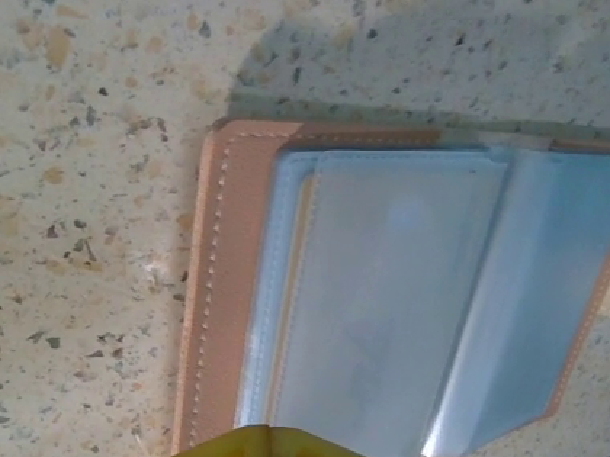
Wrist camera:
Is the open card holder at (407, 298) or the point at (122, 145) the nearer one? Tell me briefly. The point at (122, 145), it seems.
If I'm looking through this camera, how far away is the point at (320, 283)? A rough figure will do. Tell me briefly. Roughly 0.12m from the viewpoint.
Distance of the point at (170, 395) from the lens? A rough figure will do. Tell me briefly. I'd estimate 0.12m.
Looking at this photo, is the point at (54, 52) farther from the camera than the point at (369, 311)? No
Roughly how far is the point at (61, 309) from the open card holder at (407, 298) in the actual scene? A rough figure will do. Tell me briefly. Just about 0.08m.
